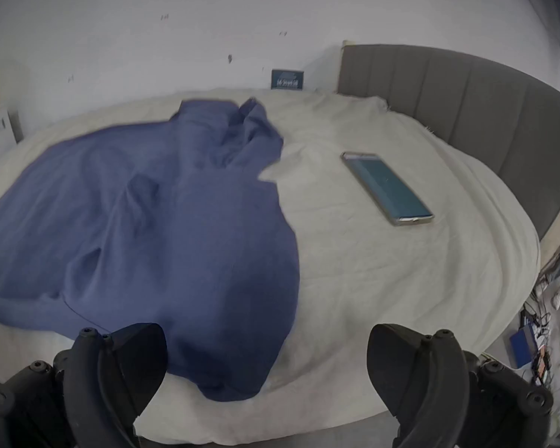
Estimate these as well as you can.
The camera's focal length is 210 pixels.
Operator: what depth is point 266,161 at
Robot: 10.7 in
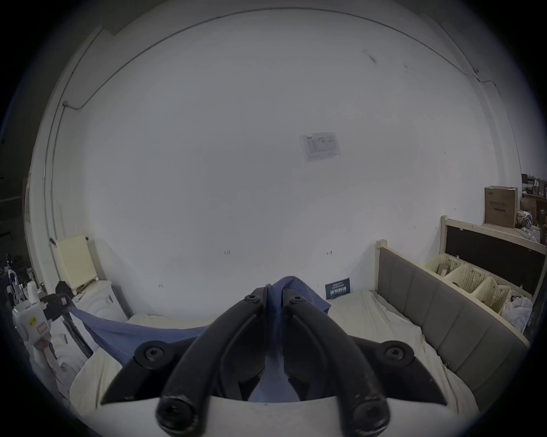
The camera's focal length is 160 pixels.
Operator: what depth is point 216,89 at
Robot: 31.6 in
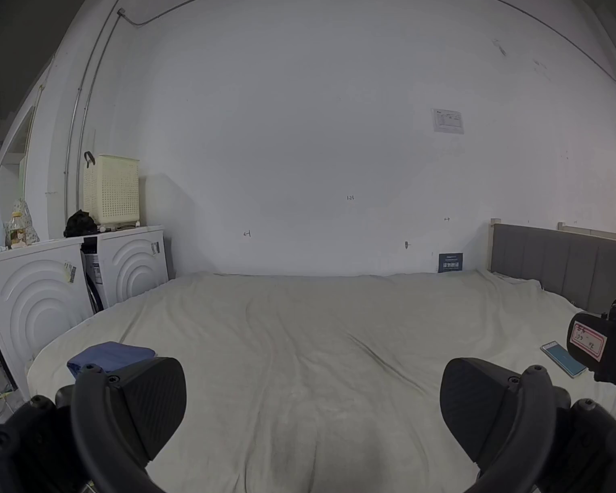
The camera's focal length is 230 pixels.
Operator: what depth is point 188,215 at
Robot: 57.6 in
